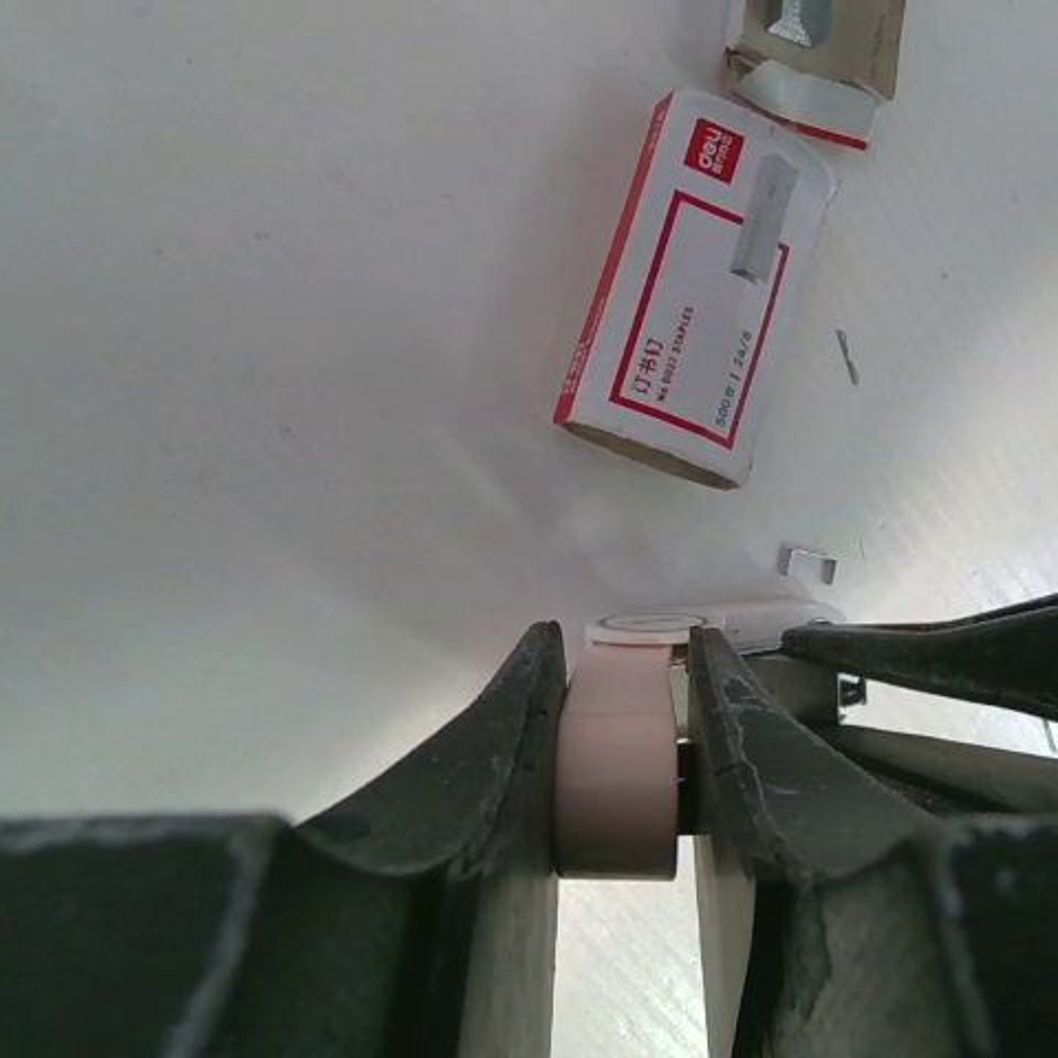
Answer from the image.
Planning a pinch grasp: is the box at <664, 397> narrower than the 1.6 centimetres finger gap? Reply YES or NO.
NO

Okay, and how long is the box at <664, 397>? Round it.
7 centimetres

